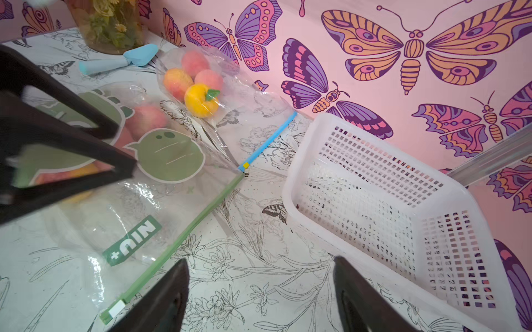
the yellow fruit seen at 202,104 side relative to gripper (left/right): Left.
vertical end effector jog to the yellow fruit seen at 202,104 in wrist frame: Up 1.2 centimeters.
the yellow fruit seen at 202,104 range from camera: 40.9 centimeters.
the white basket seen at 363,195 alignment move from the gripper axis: Right 23.7 centimeters, down 17.3 centimeters.
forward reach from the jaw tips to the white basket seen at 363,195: 30.2 centimeters.
